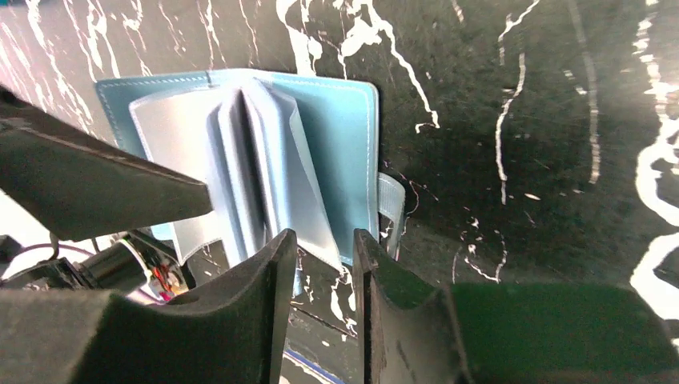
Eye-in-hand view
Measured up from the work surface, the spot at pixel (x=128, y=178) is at 3.0 in.
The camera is 5.0 in above the work surface.
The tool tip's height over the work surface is 1.5 in.
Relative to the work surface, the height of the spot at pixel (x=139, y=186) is 2.9 in.
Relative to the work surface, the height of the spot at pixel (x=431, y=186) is 0.0 in.
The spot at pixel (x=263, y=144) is 1.3 in above the work surface.
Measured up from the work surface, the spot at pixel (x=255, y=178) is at 1.3 in.
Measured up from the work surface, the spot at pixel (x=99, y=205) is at 3.4 in.
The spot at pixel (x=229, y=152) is 1.7 in above the work surface.
